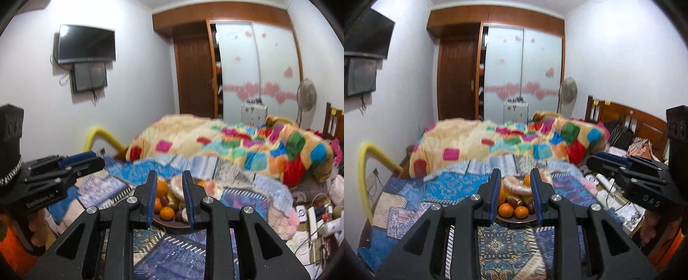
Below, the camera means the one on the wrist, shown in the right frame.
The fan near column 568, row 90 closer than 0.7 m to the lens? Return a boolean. false
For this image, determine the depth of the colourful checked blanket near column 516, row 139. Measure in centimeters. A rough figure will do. It's about 87 cm away.
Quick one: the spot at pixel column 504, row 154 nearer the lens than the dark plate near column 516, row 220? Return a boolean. false
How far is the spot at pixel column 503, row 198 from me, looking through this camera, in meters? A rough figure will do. 0.30 m, roughly.
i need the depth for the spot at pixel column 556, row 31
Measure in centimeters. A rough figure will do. About 180 cm.
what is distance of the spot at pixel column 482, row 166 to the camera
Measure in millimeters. It's roughly 595 mm from the lens.
